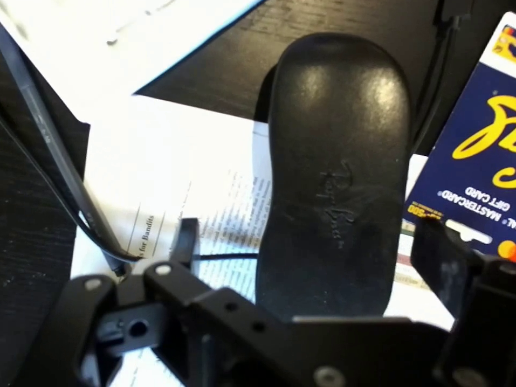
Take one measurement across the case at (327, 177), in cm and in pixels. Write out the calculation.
True size ≈ 6.4 cm
Edge pixels: (271, 173), (404, 183)
Size in pixels = √((404 − 271)² + (183 − 173)²) = 133 px
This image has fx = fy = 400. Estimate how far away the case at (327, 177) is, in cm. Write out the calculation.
Distance = focal length × true size / size in pixels = 400 × 6.4 / 133 = 19.2 cm
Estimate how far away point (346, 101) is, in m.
0.191
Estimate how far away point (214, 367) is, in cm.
10.1
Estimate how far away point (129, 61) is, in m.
0.221
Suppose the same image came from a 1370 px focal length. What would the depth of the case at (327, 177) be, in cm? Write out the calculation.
Distance = focal length × true size / size in pixels = 1370 × 6.4 / 133 = 65.9 cm
